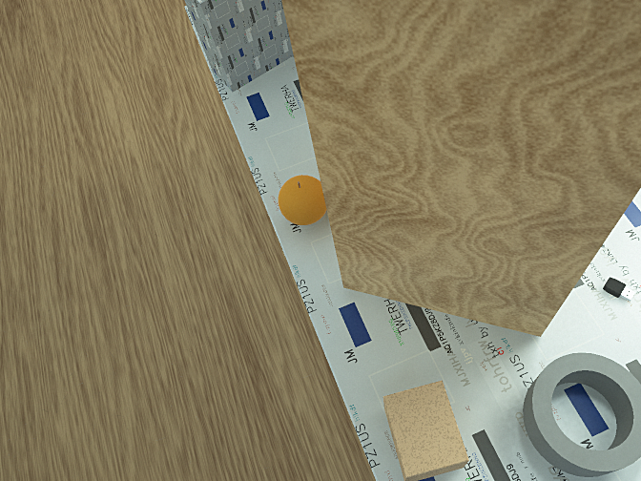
nearer the camera, the box at <424, 431> or the plug at <618, 289> - The box
estimated depth of point <376, 359> - 24.7 inches
farther item, point <317, 184> vs point <428, 106> - Point <317, 184>
line length the box at <424, 431> to point <317, 184> - 12.4 inches
point <376, 359> distance from the plug at <618, 289> - 11.3 inches
point <428, 106> ↔ point <411, 427> distance - 12.6 inches
viewer distance to point <25, 292> - 57.5 inches
